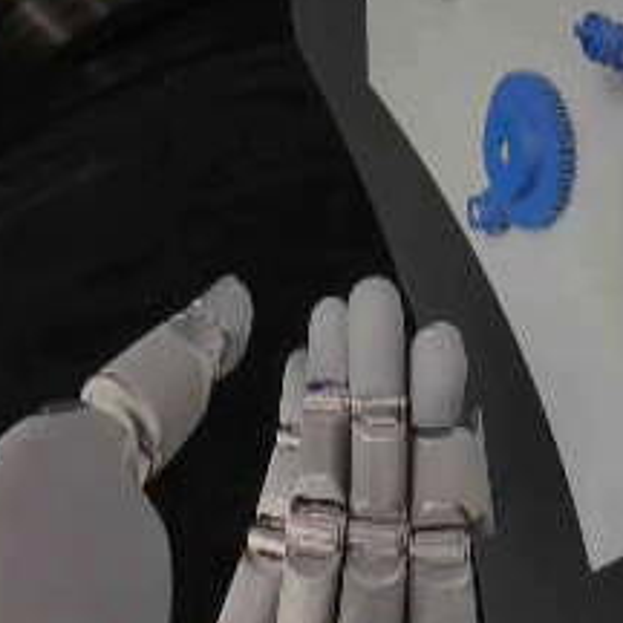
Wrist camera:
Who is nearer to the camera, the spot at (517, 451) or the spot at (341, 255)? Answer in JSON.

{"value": "spot at (517, 451)"}

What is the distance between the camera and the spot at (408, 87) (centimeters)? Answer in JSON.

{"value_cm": 28.4}

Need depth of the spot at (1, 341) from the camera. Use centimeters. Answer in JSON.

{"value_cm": 81.2}

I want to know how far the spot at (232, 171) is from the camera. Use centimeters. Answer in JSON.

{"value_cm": 95.9}

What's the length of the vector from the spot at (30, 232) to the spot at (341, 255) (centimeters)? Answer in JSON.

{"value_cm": 87.0}

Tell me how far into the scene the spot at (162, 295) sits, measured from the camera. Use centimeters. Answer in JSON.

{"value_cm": 82.1}

